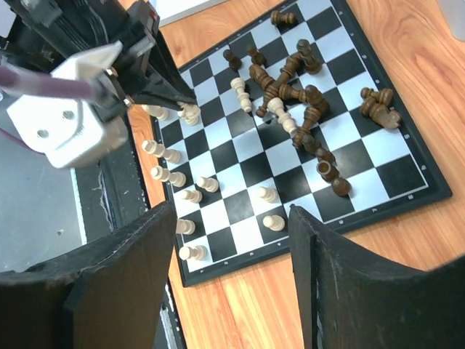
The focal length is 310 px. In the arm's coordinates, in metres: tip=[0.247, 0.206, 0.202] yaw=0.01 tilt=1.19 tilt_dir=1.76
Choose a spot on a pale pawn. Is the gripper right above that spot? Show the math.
Pale pawn: pixel (208, 183)
Going straight down, the gripper lands at: (314, 236)
Offset right in the picture ~ -0.106 m
Offset up in the picture ~ 0.059 m
Picture right, in the arm's axes = (cos(yaw), sin(yaw)) = (cos(0.01), sin(0.01)) = (1.000, 0.010)
Picture up, in the arm's axes = (-sin(yaw), cos(yaw)) = (-0.010, 1.000)
Move = offset right * picture right + offset up * picture up = -0.106 * (1.000, 0.010) + 0.059 * (-0.010, 1.000) = (-0.107, 0.058) m
New position = tip + move = (0.247, 0.206) + (-0.107, 0.058) = (0.140, 0.264) m
Distance to move = sqrt((-0.107)**2 + 0.058**2) = 0.122 m
Lined up (within 0.02 m)? 0.122 >= 0.02, so no
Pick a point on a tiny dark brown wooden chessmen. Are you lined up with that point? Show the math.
Tiny dark brown wooden chessmen: pixel (381, 96)
Going straight down, the gripper lands at: (314, 236)
Offset right in the picture ~ 0.077 m
Offset up in the picture ~ 0.121 m
Picture right, in the arm's axes = (cos(yaw), sin(yaw)) = (cos(0.01), sin(0.01)) = (1.000, 0.010)
Picture up, in the arm's axes = (-sin(yaw), cos(yaw)) = (-0.010, 1.000)
Move = offset right * picture right + offset up * picture up = 0.077 * (1.000, 0.010) + 0.121 * (-0.010, 1.000) = (0.076, 0.122) m
New position = tip + move = (0.247, 0.206) + (0.076, 0.122) = (0.323, 0.328) m
Distance to move = sqrt(0.076**2 + 0.122**2) = 0.144 m
Lined up (within 0.02 m)? 0.144 >= 0.02, so no
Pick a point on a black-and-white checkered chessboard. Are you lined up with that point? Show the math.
Black-and-white checkered chessboard: pixel (236, 149)
Going straight down, the gripper lands at: (314, 236)
Offset right in the picture ~ -0.080 m
Offset up in the picture ~ 0.100 m
Picture right, in the arm's axes = (cos(yaw), sin(yaw)) = (cos(0.01), sin(0.01)) = (1.000, 0.010)
Picture up, in the arm's axes = (-sin(yaw), cos(yaw)) = (-0.010, 1.000)
Move = offset right * picture right + offset up * picture up = -0.080 * (1.000, 0.010) + 0.100 * (-0.010, 1.000) = (-0.081, 0.099) m
New position = tip + move = (0.247, 0.206) + (-0.081, 0.099) = (0.166, 0.305) m
Distance to move = sqrt((-0.081)**2 + 0.099**2) = 0.128 m
Lined up (within 0.02 m)? 0.128 >= 0.02, so no
